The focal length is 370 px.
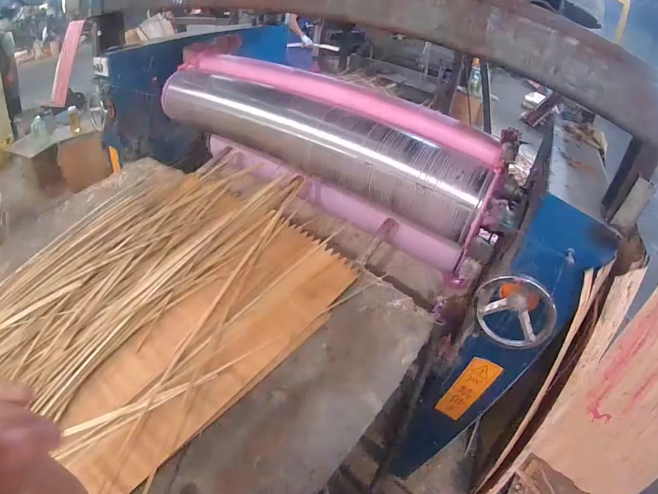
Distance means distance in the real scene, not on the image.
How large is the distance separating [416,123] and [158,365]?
0.837m

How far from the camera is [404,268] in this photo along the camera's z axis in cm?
146.2

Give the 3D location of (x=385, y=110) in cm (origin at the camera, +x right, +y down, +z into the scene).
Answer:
(15.6, -37.7, 95.8)

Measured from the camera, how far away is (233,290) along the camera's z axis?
762 millimetres

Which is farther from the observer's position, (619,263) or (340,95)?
(340,95)

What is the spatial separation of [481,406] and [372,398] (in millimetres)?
402

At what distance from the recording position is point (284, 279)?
816mm

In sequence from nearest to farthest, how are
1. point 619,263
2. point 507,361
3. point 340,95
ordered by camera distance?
point 619,263, point 507,361, point 340,95

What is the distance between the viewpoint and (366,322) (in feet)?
2.740

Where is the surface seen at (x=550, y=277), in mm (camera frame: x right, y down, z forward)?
(390, 48, 561)

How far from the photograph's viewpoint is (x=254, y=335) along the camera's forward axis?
0.714 m

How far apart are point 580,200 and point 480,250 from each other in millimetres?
673

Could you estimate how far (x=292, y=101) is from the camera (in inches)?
41.44

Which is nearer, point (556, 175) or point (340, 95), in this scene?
point (556, 175)

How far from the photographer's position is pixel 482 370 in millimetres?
791

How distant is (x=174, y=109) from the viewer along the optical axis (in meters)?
1.259

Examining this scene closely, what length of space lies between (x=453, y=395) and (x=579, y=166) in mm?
677

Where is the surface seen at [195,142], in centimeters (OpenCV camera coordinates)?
(-60.6, -48.8, 156.3)

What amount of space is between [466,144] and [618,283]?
0.520 meters

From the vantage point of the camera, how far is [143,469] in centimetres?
48.1

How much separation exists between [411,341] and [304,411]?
299 mm

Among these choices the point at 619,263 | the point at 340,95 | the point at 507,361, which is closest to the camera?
the point at 619,263
